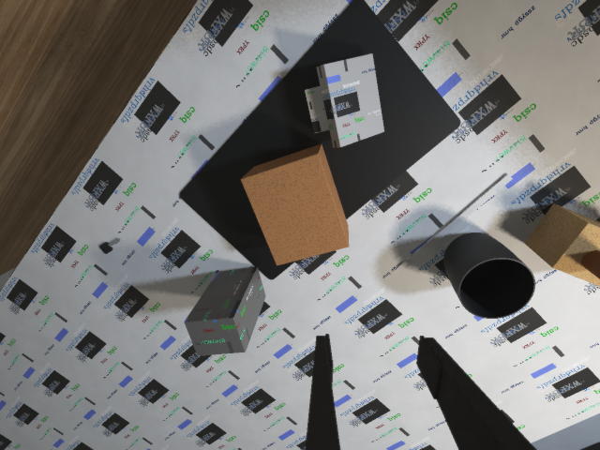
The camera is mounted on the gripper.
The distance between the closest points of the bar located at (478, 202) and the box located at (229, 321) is 23.1 cm.
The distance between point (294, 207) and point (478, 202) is 26.9 cm.
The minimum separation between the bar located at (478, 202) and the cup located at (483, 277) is 1.6 cm.
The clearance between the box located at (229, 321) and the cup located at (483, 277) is 29.6 cm.
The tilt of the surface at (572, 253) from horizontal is 0°.
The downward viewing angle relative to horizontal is 67°.
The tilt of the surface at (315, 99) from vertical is 90°.
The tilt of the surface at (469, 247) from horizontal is 88°.
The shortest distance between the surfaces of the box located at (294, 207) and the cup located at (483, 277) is 15.2 cm.
